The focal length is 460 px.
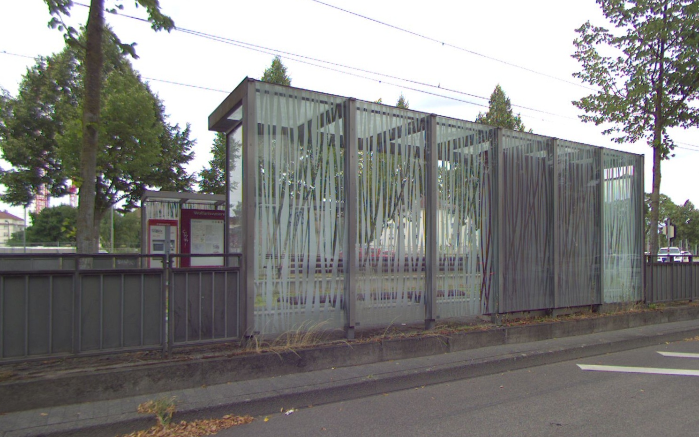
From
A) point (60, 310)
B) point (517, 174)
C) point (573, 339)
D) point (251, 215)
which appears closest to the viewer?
point (60, 310)

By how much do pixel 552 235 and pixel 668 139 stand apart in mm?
4270

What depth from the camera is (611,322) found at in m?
7.45

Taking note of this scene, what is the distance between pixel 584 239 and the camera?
761 cm

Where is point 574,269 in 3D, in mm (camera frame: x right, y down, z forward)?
(3740, 820, 7521)

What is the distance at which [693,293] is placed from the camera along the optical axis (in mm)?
9061

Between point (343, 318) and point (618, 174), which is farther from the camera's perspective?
point (618, 174)

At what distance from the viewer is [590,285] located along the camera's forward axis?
755 centimetres

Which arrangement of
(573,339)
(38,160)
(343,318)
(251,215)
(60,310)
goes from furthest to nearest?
(38,160)
(573,339)
(343,318)
(251,215)
(60,310)

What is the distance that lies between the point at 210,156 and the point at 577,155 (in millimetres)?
23341

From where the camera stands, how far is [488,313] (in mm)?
6481

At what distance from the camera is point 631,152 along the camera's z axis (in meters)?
8.19

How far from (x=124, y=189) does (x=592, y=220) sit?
2680cm

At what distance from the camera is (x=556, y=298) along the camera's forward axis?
23.5ft

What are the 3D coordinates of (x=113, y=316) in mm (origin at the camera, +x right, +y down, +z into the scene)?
(-2098, 841, 4143)

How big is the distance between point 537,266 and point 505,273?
0.70 meters

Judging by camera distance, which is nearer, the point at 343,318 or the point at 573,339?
the point at 343,318

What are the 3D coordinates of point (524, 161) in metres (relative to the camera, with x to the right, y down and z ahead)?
(2.68, -0.82, 7.03)

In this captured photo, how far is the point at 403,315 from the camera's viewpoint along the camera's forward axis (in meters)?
6.35

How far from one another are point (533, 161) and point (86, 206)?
6.09 metres

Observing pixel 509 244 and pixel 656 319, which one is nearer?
pixel 509 244

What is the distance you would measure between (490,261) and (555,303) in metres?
1.67

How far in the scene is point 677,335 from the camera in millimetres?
7325
